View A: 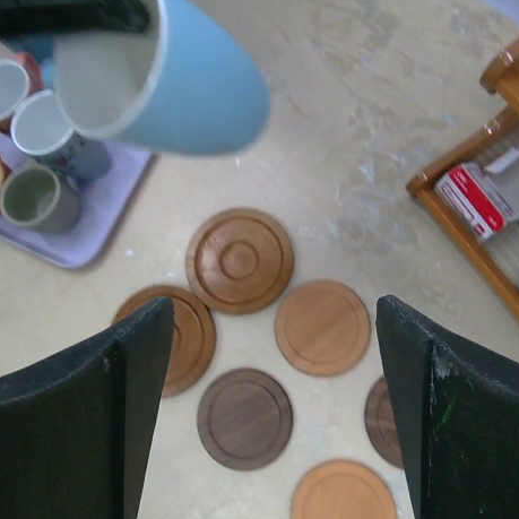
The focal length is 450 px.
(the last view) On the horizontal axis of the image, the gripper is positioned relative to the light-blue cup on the right.
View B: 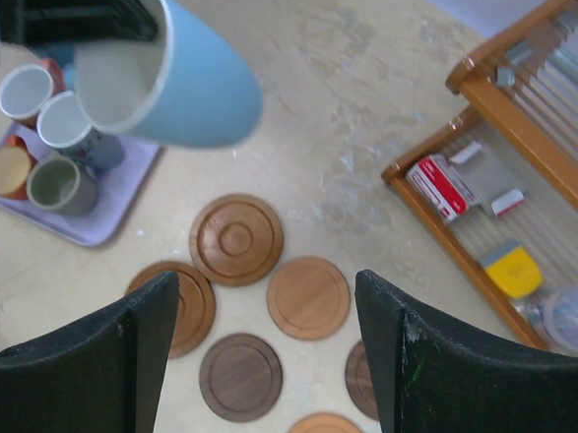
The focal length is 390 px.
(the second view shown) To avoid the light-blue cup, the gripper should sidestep right.
